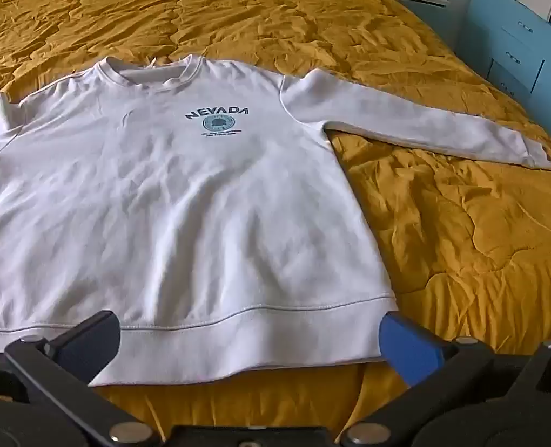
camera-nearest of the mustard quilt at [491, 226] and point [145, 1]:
mustard quilt at [491, 226]
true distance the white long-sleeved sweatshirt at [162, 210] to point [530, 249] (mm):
402
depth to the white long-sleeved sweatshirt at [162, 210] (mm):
400
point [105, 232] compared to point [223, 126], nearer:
point [105, 232]
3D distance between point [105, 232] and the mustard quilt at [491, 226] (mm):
415
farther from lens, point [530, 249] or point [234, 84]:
point [234, 84]
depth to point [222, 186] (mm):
440
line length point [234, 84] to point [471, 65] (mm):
1888
